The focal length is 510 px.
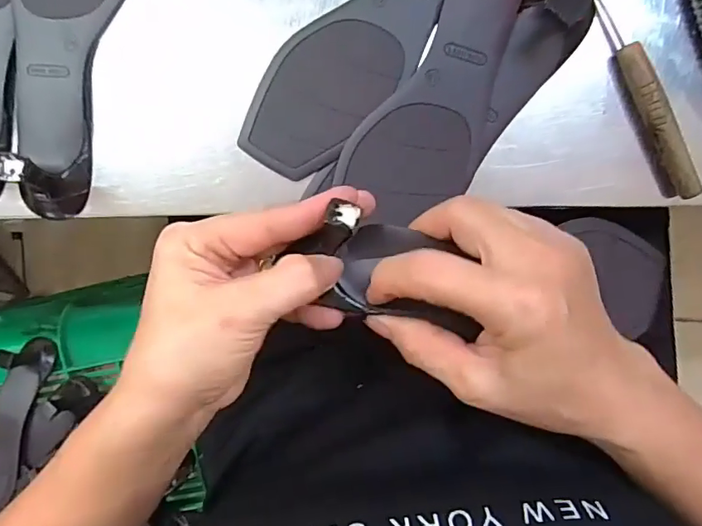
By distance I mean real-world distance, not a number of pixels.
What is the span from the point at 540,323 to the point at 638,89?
0.660 ft

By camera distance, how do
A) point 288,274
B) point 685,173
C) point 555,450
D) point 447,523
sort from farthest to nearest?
point 685,173, point 555,450, point 288,274, point 447,523

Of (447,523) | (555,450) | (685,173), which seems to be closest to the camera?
(447,523)

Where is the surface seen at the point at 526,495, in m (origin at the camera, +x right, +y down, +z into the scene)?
(0.071, 0.095, 0.209)

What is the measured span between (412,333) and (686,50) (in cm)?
26.1

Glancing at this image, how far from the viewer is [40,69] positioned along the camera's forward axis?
0.334 m

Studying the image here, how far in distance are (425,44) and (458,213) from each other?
14.2cm

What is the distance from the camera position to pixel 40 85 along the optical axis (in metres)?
0.335

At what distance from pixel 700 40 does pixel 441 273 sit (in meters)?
0.254

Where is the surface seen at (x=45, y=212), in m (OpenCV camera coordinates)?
(-0.214, -0.035, 0.359)

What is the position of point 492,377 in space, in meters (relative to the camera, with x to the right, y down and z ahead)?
(0.063, 0.051, 0.228)

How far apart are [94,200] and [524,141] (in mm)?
293

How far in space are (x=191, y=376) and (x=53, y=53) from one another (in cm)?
25.2

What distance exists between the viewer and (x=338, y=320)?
0.851 ft

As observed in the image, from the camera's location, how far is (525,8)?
1.036 ft

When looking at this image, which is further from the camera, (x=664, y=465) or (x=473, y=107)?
(x=473, y=107)

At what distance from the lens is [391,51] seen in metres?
0.323

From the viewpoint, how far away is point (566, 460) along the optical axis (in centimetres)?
24.5

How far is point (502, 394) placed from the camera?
0.228 meters

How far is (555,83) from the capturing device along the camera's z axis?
0.328 meters

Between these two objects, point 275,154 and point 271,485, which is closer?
point 271,485

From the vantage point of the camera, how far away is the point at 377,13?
321mm

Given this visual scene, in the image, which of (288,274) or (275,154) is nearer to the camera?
(288,274)
